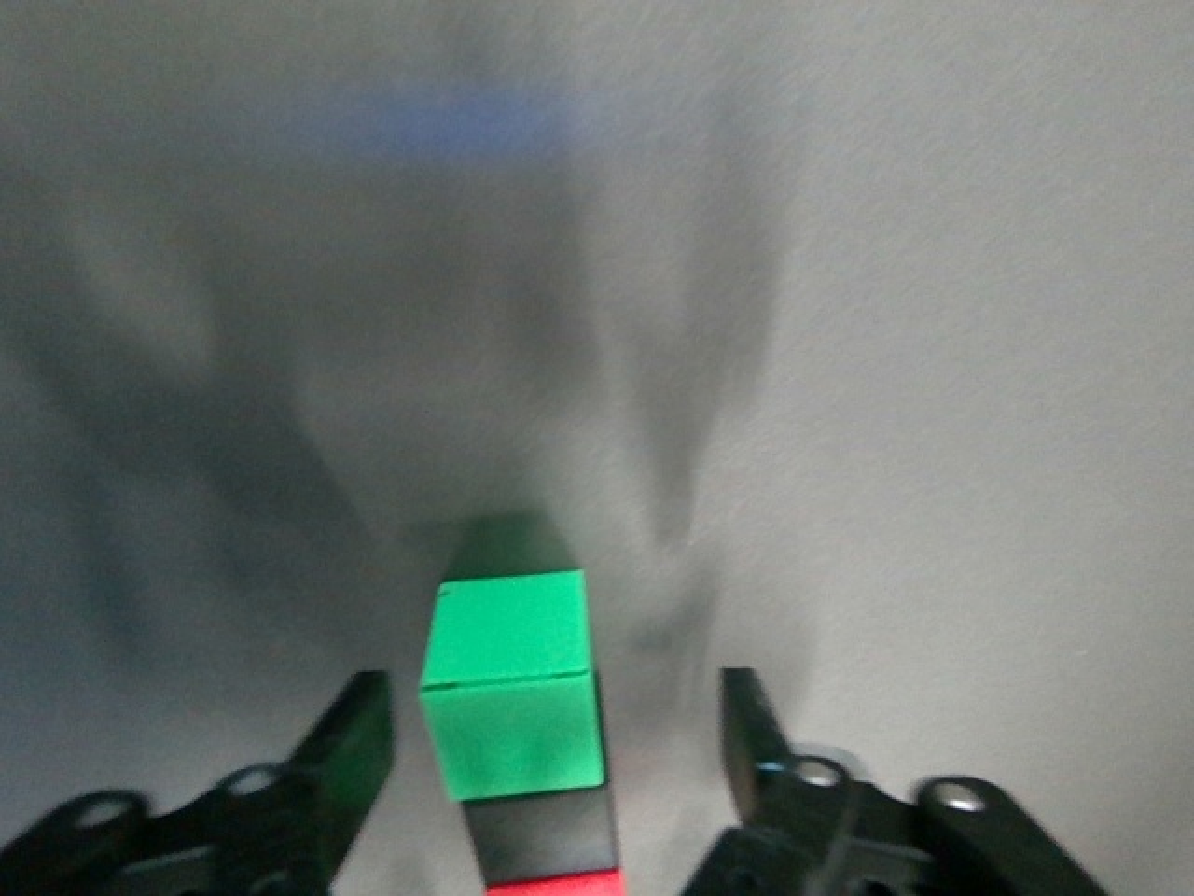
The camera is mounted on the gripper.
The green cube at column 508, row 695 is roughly 3.3 centimeters across.
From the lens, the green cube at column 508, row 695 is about 13.9 centimeters away.
